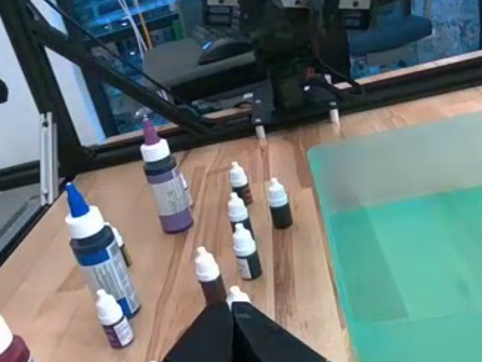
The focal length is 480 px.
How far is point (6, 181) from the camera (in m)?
0.825
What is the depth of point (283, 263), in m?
0.405
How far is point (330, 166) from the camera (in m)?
0.415
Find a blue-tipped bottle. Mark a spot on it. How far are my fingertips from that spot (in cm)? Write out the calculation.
Where the fingertips would meet: at (234, 321), depth ~ 10.9 cm
Blue-tipped bottle: at (93, 243), depth ~ 36.4 cm
Forward = object depth - fingertip depth = 36.4 - 10.9 = 25.5 cm
Right of the fingertips ~ -8.2 cm
Down from the fingertips ~ -1.6 cm
Distance = sqrt(forward**2 + right**2 + down**2) = sqrt(25.5**2 + (-8.2)**2 + (-1.6)**2) = 26.8 cm
